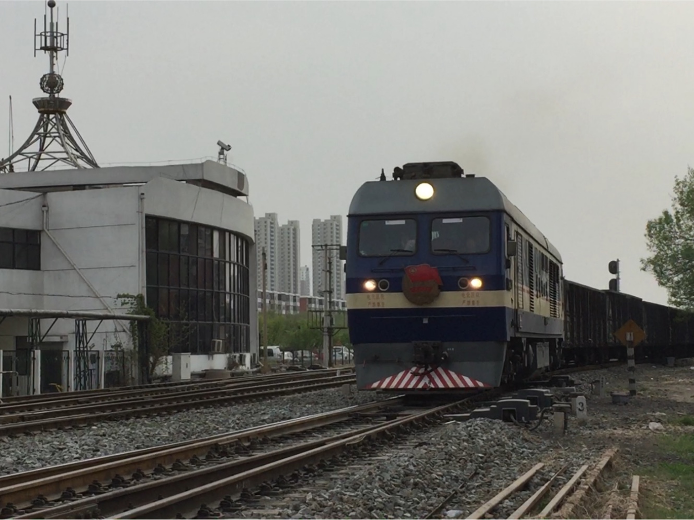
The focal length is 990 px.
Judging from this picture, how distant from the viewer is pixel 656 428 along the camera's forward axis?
15329mm

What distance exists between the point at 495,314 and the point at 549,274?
7793 millimetres

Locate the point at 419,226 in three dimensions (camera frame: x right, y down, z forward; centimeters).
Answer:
(122, -57, 1676)

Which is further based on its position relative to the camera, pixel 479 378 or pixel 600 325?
pixel 600 325

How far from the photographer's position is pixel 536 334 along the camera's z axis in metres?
20.6

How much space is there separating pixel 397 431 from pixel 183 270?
34276mm

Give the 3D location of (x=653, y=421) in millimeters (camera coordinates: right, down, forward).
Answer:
(5040, 2658, 16265)

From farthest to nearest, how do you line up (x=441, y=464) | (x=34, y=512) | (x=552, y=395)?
(x=552, y=395) → (x=441, y=464) → (x=34, y=512)

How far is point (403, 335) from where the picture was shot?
16.7m

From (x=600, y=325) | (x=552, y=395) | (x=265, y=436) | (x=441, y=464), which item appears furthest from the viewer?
(x=600, y=325)

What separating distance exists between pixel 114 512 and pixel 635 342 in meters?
16.7

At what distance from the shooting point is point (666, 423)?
53.6 ft

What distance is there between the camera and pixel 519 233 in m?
18.3

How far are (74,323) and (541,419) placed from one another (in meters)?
30.8

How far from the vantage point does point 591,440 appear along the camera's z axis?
43.5ft

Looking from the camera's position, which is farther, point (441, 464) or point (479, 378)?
point (479, 378)

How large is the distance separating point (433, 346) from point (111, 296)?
93.9 ft

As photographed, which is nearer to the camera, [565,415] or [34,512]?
[34,512]

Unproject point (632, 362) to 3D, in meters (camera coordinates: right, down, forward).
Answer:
(6.57, 2.38, 22.82)

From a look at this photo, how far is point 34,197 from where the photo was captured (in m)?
43.1

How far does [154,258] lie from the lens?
4424 cm

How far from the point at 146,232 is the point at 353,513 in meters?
36.8

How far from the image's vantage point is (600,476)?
32.2 ft
